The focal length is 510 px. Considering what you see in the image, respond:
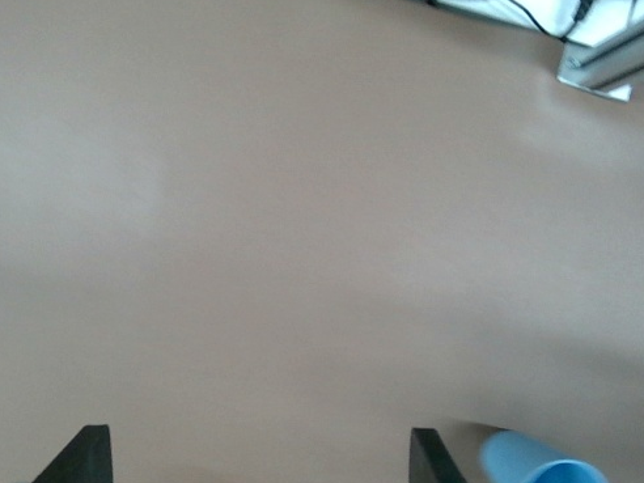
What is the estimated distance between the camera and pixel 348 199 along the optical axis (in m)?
0.527

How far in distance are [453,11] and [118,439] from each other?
563 mm

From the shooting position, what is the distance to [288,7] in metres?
0.517

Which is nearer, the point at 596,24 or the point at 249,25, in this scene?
the point at 249,25

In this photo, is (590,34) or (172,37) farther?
(590,34)

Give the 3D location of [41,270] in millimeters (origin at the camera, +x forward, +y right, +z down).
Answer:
(495, -285, 29)

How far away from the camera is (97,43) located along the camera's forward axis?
0.498 metres

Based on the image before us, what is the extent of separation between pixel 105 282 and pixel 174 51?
0.242 metres

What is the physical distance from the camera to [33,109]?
492mm

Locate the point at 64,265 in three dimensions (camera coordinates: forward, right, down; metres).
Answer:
(0.497, -0.261, 0.024)

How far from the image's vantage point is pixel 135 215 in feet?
1.654

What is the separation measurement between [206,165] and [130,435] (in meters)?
0.290

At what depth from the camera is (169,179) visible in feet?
1.664

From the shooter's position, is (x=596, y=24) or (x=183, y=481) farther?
(x=596, y=24)

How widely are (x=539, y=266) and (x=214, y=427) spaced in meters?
0.384

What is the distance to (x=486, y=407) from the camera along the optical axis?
54.8 cm

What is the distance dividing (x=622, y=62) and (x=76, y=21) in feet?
1.666

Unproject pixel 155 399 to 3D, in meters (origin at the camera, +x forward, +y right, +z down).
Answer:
(0.509, -0.174, 0.165)

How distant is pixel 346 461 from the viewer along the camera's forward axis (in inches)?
20.95

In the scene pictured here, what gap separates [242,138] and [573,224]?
0.360 m

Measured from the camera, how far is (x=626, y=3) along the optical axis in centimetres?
55.1
